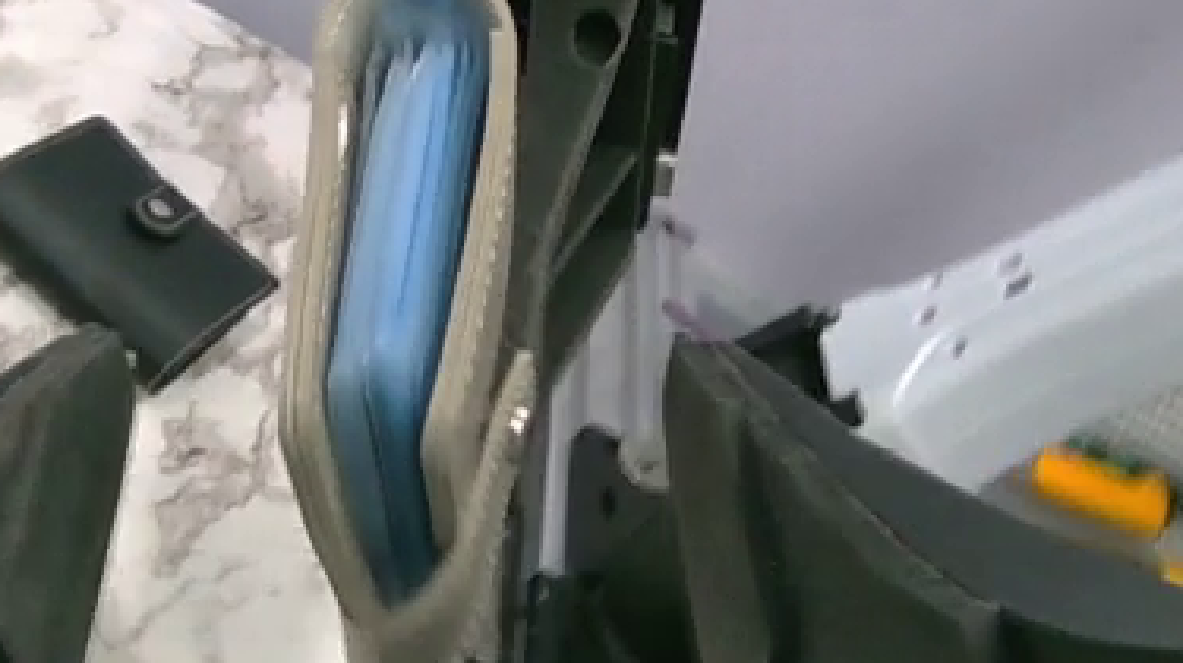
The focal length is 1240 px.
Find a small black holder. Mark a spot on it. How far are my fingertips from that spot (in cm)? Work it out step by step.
Where the fingertips would meet: pixel (392, 368), depth ≈ 14.9 cm
Small black holder: pixel (118, 244), depth ≈ 46.7 cm
Ahead = object depth − fingertip depth = 46.7 − 14.9 = 31.8 cm
Right of the fingertips ≈ -11.8 cm
Down from the fingertips ≈ -0.6 cm
Straight-line distance = √(ahead² + right² + down²) = √(31.8² + (-11.8)² + (-0.6)²) = 33.9 cm
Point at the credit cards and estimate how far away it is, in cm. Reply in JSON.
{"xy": [395, 266], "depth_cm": 13.8}
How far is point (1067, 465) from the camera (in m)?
0.781
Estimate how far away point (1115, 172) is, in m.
0.687
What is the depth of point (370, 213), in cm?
14.3
